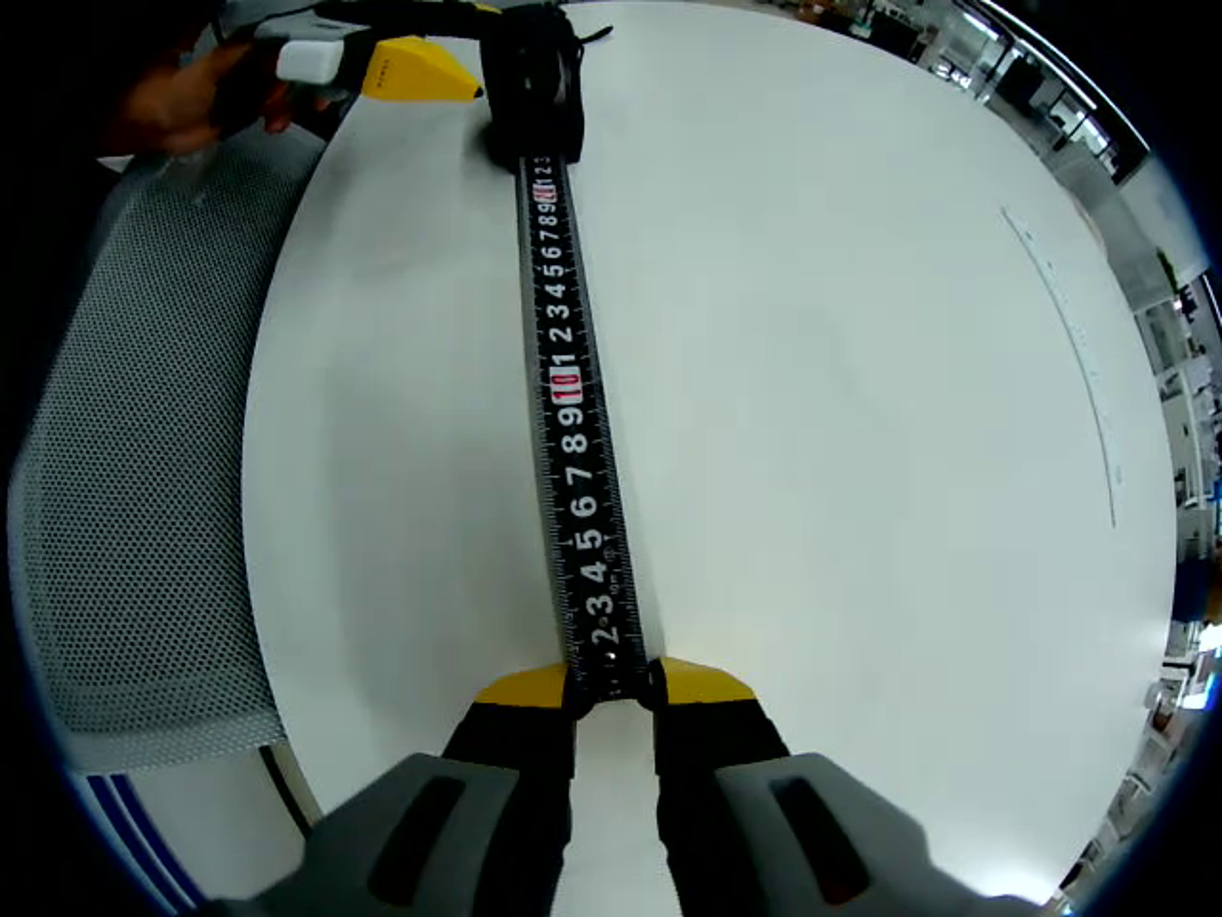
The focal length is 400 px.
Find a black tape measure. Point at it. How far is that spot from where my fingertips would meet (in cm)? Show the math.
Where the fingertips would meet: at (628, 656), depth ≈ 12.5 cm
Black tape measure: at (579, 486), depth ≈ 12.1 cm
Ahead = object depth − fingertip depth = 12.1 − 12.5 = -0.4 cm
Right of the fingertips ≈ -1.5 cm
Down from the fingertips ≈ -5.7 cm
Distance = √(ahead² + right² + down²) = √((-0.4)² + (-1.5)² + (-5.7)²) = 5.9 cm
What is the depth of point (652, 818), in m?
0.114
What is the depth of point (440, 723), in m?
0.121
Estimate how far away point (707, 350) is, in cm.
14.4
